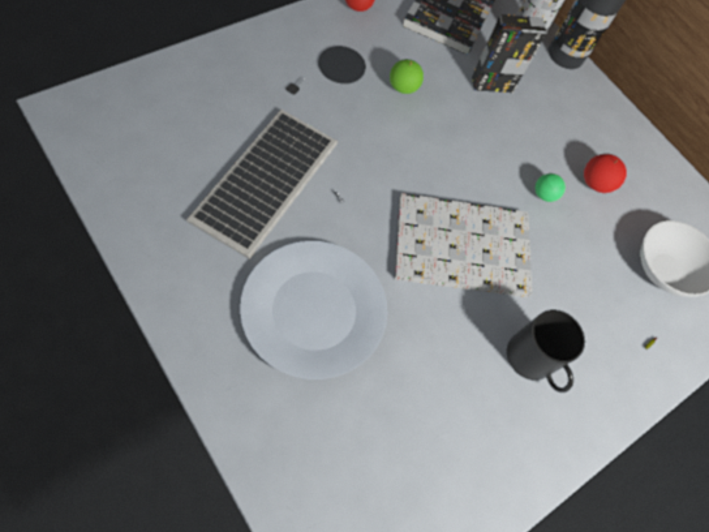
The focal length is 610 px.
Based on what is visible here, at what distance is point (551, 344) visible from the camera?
107.4 centimetres

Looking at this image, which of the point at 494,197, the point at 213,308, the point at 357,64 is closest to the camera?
the point at 213,308

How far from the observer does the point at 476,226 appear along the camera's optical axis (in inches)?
45.03

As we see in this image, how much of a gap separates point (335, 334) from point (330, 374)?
0.075m

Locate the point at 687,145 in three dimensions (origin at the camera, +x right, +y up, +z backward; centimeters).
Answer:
(76.4, 27.7, -139.0)

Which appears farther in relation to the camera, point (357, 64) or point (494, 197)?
point (357, 64)

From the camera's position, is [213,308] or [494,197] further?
[494,197]

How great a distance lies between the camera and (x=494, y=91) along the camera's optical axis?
51.74 inches

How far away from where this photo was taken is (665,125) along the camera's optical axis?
4.641 feet

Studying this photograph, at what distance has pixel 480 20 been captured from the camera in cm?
137.0

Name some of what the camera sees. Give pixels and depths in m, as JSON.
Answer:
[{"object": "book", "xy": [463, 245], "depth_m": 1.122}, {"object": "box", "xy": [508, 52], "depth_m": 1.208}, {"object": "ball", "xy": [550, 187], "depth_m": 1.166}, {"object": "keyboard", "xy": [262, 184], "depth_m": 1.117}]

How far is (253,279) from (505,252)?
0.462m

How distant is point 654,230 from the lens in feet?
3.844

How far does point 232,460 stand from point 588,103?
3.421ft

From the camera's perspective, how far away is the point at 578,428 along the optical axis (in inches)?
40.45

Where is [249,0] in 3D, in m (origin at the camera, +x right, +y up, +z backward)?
(-0.448, 1.131, -2.583)

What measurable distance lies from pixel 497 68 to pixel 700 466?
1553 millimetres

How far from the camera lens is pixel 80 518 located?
1696 millimetres
